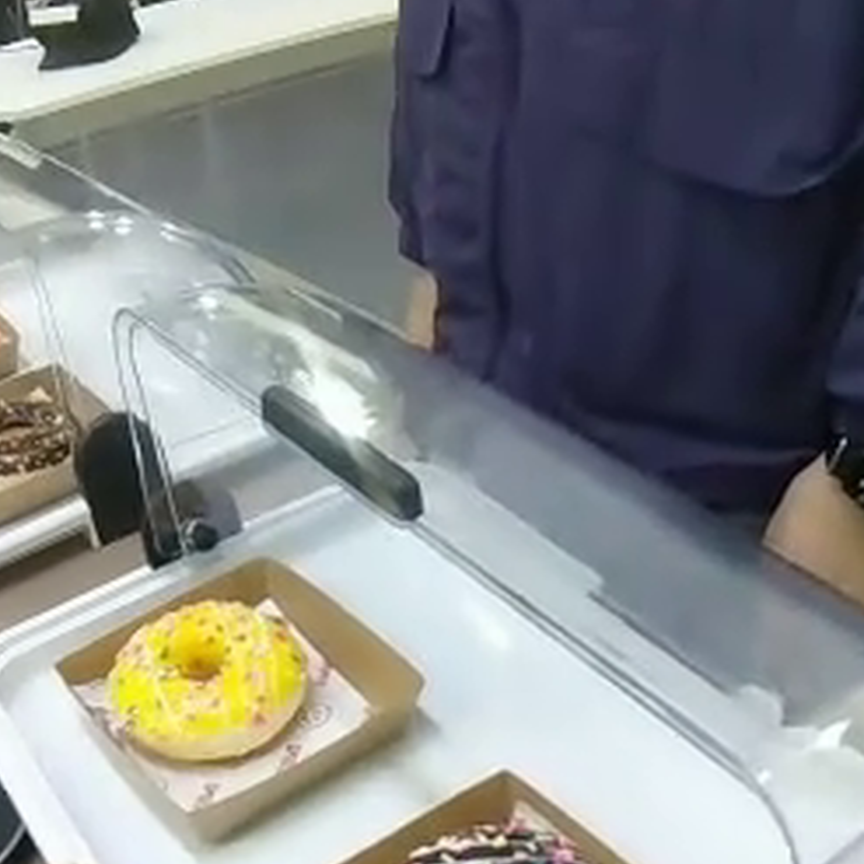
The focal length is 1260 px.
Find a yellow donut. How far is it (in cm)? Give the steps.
Position in the image: (208, 680)
Edges: (110, 682), (306, 682)
Size in pixels = 306 − 110 = 196 px
Actual size ≈ 9.5 cm
Depth = focal length × actual size ÷ size in pixels = 1260 × 9.5 ÷ 196 = 61.1 cm
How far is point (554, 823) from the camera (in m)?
0.494
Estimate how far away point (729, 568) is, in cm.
37.3
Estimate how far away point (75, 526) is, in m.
0.747
